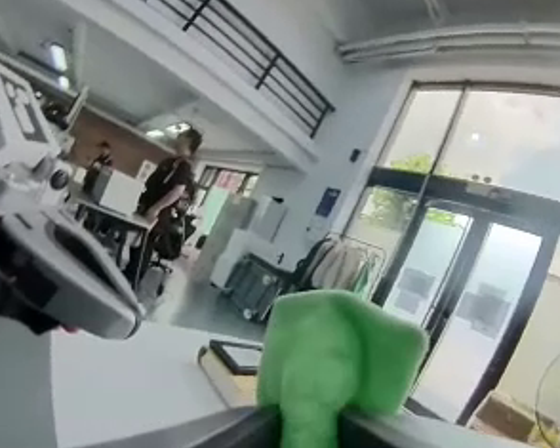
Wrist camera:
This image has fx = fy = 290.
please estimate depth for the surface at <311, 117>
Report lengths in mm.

4907 mm

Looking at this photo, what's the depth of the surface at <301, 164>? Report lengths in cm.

472.1 cm

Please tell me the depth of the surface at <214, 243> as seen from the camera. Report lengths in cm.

509.7 cm

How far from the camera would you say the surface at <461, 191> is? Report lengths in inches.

123.1 in

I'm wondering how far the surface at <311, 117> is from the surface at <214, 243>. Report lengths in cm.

278.0 cm

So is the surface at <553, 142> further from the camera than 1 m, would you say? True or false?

True

